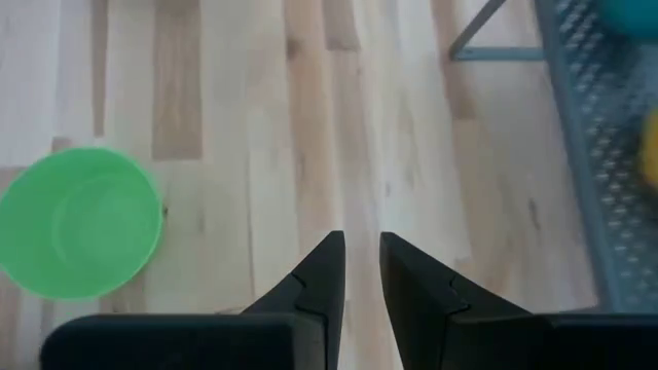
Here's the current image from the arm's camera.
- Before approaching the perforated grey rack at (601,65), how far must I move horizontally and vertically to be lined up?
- Right: 187 mm / up: 55 mm
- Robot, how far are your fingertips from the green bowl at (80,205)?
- Approx. 296 mm
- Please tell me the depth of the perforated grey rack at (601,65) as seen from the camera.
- Approx. 241 mm
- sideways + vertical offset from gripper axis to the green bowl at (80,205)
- Left: 233 mm / down: 61 mm
